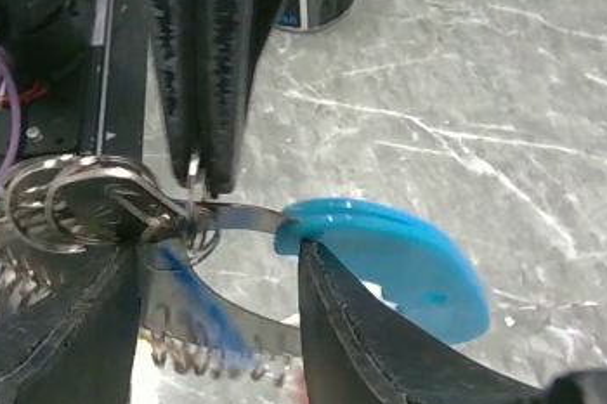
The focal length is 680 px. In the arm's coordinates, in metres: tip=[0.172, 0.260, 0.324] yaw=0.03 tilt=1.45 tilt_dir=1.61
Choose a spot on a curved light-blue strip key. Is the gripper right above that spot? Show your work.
Curved light-blue strip key: at (391, 248)
Going straight down, the gripper lands at: (215, 256)
Gap right in the image ≈ 0.039 m
Gap up in the image ≈ 0.005 m
Image right, in the arm's axes = (cos(yaw), sin(yaw)) = (cos(0.03), sin(0.03)) = (1.000, 0.030)
Image up, in the arm's axes = (-sin(yaw), cos(yaw)) = (-0.030, 1.000)
Move = gap right × image right + gap up × image up = 0.039 × (1.000, 0.030) + 0.005 × (-0.030, 1.000) = (0.039, 0.006) m
Goal = tip + move = (0.172, 0.260) + (0.039, 0.006) = (0.211, 0.266) m
Length of the move = √(0.039² + 0.006²) = 0.039 m
Lined up (within 0.02 m)? 0.039 ≥ 0.02, so no
